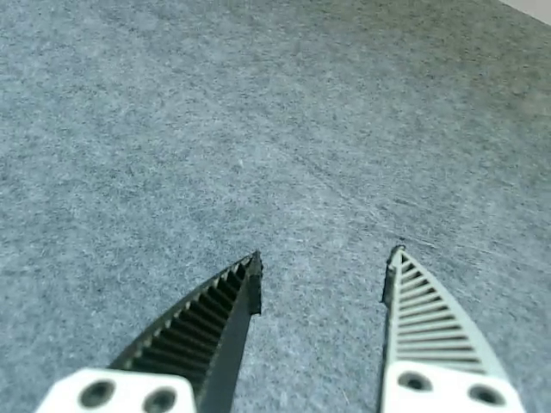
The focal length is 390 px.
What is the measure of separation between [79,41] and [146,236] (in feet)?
0.593

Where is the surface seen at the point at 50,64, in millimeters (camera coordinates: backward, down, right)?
(-283, -102, -163)

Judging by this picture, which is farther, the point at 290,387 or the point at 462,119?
the point at 462,119

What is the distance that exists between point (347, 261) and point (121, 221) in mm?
130

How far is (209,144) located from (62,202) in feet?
0.307

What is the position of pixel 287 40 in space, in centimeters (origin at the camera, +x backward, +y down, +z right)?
(-32.0, -13.6, 1.0)

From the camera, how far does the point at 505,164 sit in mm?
271

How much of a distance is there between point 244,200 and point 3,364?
0.143 metres

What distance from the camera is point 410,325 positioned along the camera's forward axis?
0.093 metres

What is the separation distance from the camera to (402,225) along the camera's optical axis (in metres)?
0.237

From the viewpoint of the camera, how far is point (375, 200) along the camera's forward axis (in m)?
0.245

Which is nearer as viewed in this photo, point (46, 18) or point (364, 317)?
point (364, 317)

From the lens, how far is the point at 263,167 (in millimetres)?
251

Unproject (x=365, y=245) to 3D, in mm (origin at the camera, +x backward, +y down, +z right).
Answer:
(-227, 23, 53)

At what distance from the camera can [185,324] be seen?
9.6 centimetres

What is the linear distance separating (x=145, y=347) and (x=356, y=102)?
247mm

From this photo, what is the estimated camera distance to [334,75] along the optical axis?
0.304 m

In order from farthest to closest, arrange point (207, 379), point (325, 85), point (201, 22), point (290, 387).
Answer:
point (201, 22) → point (325, 85) → point (290, 387) → point (207, 379)

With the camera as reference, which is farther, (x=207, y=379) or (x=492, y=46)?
(x=492, y=46)

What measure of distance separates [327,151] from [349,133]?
2.4cm

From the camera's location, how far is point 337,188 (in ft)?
0.812

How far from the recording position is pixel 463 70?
1.052 ft

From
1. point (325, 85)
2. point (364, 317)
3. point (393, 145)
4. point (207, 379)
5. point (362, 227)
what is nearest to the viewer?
point (207, 379)
